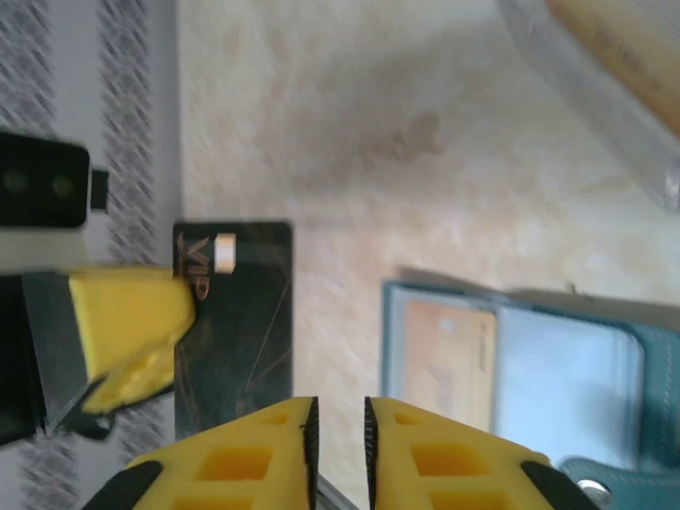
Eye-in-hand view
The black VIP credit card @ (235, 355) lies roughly 5.2 cm from the fingertips.
